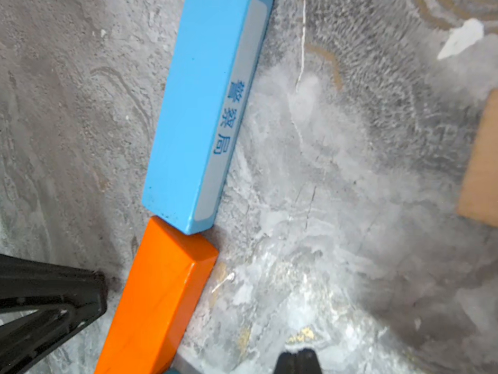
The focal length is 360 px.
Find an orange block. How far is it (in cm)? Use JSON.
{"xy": [173, 265], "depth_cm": 13.7}
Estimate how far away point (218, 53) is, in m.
0.12
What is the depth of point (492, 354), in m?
0.10
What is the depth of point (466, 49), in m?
0.10
